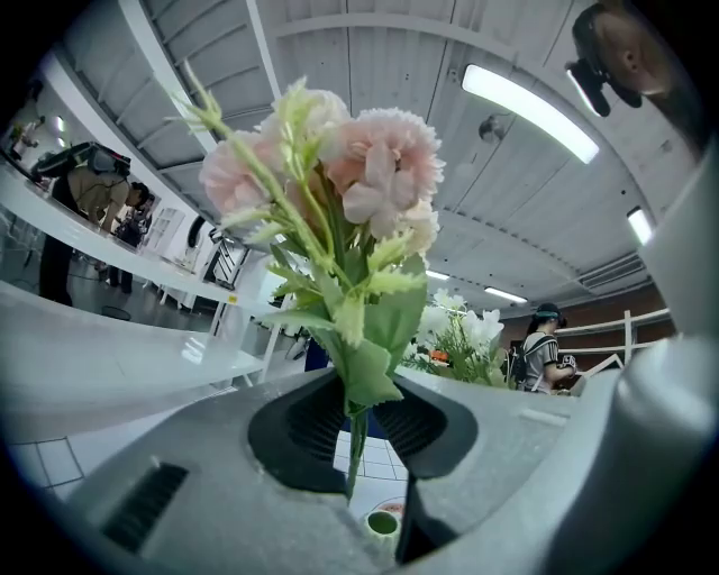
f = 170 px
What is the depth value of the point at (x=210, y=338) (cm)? 110.8 cm
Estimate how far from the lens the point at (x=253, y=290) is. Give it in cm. 141.7 cm
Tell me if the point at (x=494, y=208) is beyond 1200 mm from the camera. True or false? true
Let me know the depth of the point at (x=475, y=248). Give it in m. 2.639 m
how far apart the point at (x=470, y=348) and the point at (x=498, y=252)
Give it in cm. 327.8 cm
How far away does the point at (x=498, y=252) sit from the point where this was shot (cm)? 246.9 cm
